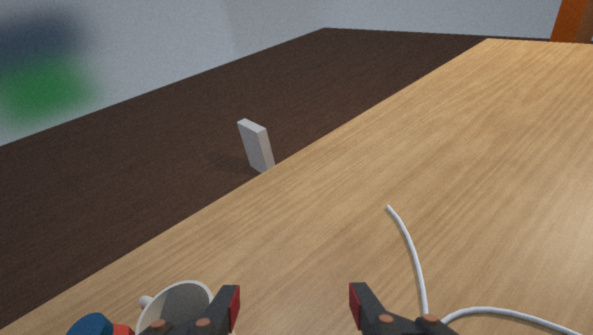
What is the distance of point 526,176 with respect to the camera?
1.398 ft

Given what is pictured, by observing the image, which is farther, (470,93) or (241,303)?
(470,93)

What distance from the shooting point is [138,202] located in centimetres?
210.4

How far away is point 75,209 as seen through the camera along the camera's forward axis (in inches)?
85.45

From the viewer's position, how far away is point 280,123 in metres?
2.749

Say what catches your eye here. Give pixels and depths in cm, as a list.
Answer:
- mug [175,304]: 28.4 cm

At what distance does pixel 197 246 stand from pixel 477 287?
35.2 cm

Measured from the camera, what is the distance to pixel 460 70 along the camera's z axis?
0.772 metres

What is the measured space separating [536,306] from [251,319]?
28.6 cm

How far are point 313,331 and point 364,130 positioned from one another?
412 millimetres

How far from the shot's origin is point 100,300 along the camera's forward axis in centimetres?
37.5

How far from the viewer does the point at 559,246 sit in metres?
0.332

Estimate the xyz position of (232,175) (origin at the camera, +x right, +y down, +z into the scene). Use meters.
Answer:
(-0.476, 0.060, 2.187)

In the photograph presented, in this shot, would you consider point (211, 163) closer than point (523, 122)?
No

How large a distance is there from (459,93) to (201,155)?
2.179 metres

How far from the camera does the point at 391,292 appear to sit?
0.320 m

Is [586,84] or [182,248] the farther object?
[586,84]

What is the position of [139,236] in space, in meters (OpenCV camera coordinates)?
(-0.971, 0.426, 1.817)
